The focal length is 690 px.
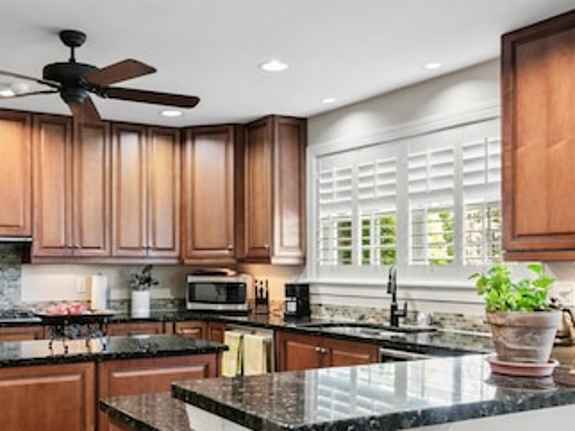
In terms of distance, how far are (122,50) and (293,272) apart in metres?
2.59

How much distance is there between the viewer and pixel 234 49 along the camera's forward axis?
373 centimetres

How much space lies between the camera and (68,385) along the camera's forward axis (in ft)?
9.43

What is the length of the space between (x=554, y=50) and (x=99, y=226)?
345cm

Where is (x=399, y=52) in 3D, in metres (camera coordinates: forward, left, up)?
(3.89, -0.59, 0.88)

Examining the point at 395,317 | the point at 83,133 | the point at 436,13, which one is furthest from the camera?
the point at 83,133

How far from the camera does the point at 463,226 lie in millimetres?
4342

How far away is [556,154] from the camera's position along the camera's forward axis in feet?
10.9

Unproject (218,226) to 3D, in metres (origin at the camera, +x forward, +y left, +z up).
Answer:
(5.67, 0.58, -0.09)

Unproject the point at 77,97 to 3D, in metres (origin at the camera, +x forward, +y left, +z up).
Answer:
(3.27, 1.02, 0.57)

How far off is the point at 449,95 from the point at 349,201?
1144 mm

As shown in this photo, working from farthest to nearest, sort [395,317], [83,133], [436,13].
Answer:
[83,133], [395,317], [436,13]

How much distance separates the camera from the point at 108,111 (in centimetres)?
515

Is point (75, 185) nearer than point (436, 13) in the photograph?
No

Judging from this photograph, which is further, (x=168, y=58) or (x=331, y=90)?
(x=331, y=90)

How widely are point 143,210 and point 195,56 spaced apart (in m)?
2.05

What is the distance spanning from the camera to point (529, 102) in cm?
345

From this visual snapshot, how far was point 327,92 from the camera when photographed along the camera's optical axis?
473cm

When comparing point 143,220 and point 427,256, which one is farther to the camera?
point 143,220

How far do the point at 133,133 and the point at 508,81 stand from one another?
3.06 meters

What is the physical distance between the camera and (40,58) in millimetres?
3692

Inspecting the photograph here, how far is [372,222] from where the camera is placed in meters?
5.01

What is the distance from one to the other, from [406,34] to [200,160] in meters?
2.53
